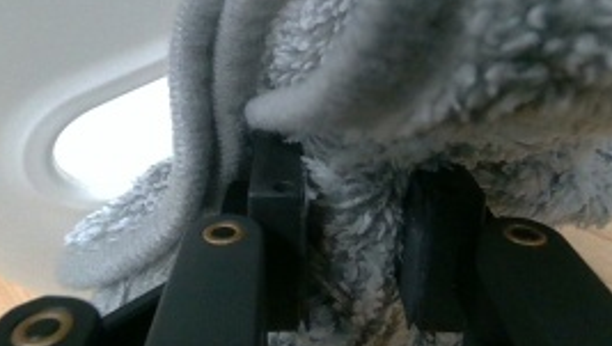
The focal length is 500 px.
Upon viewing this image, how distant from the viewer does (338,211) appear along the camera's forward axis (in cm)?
8.3

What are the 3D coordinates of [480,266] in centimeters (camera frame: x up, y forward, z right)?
(-1.3, 6.9, 2.4)

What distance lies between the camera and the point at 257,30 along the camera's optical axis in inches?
3.15

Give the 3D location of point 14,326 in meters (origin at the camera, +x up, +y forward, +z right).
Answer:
(-0.018, 0.059, -0.034)

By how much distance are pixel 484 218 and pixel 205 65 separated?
2.10 inches

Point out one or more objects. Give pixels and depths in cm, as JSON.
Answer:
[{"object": "cloth", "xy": [498, 8], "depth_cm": 6.2}]

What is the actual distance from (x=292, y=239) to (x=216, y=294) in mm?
19

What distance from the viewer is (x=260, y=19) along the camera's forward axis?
0.259ft

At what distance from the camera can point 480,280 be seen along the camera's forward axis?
0.069m

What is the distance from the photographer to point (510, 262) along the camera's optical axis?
0.067 meters

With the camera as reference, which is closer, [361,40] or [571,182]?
[361,40]

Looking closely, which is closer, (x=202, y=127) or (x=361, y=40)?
(x=361, y=40)

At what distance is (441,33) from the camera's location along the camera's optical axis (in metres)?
0.066

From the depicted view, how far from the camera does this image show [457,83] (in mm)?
68

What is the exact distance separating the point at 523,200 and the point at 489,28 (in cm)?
4.0

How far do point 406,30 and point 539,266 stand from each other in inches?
1.39

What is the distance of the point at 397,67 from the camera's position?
0.068 m
